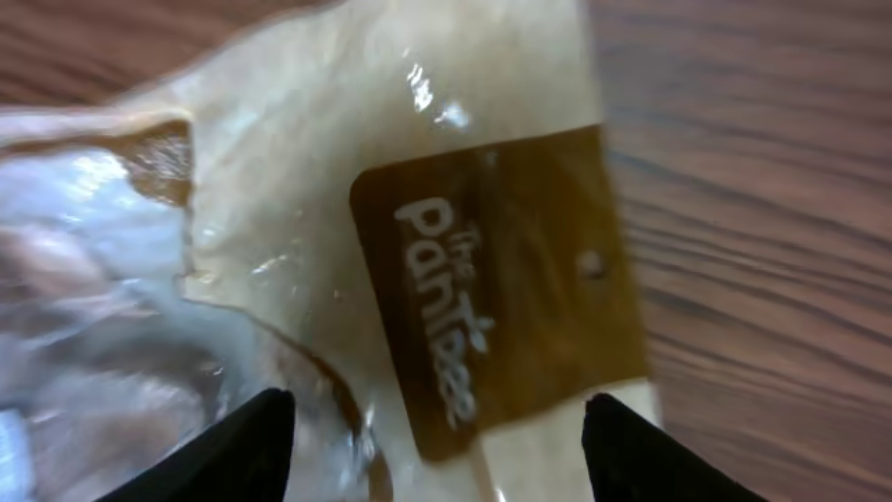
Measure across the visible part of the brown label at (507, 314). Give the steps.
Real size: about 7.4 cm
Edge pixels: (471, 149), (530, 416)
Apparent size = sqrt((530 - 471)^2 + (416 - 149)^2) = 273 px
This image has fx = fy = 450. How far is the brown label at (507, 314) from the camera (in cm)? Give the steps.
Distance from the camera = focal length * real size / apparent size = 450 * 7.4 / 273 = 12.2 cm
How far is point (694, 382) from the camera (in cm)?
12.0
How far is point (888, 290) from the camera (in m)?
0.112
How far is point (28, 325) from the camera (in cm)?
12.9
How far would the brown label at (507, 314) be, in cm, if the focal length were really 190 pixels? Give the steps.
Distance from the camera = focal length * real size / apparent size = 190 * 7.4 / 273 = 5.2 cm
